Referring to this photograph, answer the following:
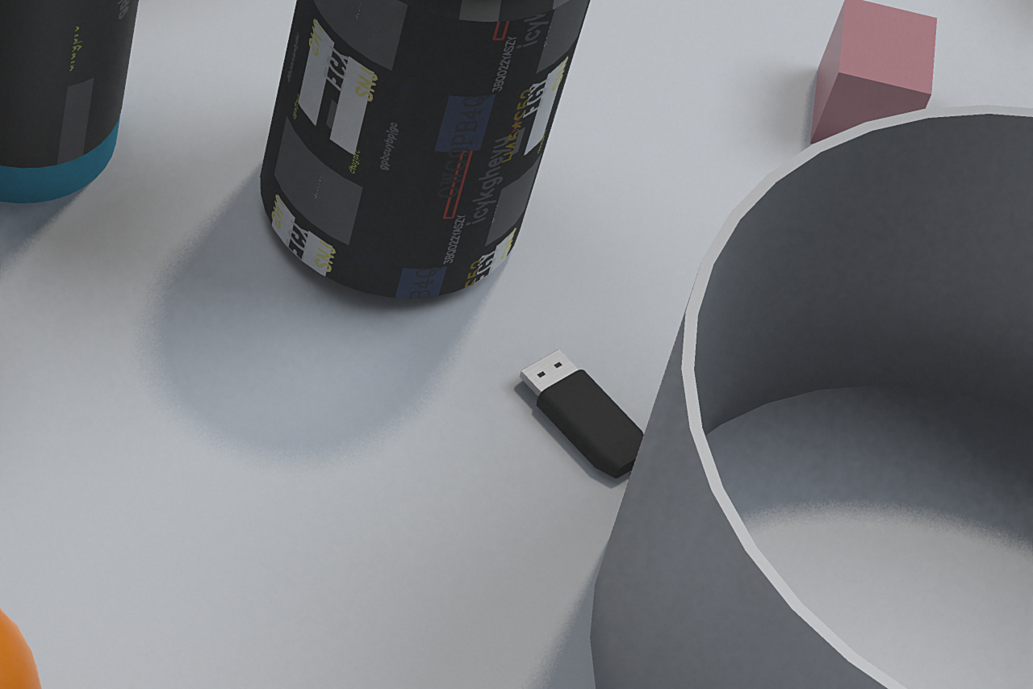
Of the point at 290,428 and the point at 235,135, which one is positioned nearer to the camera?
the point at 290,428

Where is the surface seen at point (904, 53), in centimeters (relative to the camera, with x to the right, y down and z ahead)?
(11.4, -8.5, 98.2)

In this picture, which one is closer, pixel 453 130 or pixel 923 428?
pixel 453 130

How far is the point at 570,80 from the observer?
992 millimetres

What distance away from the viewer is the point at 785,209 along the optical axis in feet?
2.763

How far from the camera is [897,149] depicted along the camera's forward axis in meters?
0.854

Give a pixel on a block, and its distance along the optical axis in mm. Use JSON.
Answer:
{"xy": [873, 67], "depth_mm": 976}

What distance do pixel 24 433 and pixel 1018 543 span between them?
269 mm

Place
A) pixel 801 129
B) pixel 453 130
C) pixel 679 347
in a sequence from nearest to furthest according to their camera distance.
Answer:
pixel 679 347
pixel 453 130
pixel 801 129

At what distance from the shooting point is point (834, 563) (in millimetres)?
896

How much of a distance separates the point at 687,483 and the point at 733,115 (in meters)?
0.244

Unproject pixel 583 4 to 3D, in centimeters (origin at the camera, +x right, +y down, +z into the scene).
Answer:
(1.7, -8.7, 85.9)

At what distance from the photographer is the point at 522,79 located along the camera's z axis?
0.860 meters

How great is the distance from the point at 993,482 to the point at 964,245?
0.237 ft

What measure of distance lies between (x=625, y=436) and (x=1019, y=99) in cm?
20.0

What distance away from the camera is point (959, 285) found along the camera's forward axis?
0.906m

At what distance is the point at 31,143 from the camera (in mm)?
903

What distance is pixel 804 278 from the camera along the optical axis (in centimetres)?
88.1
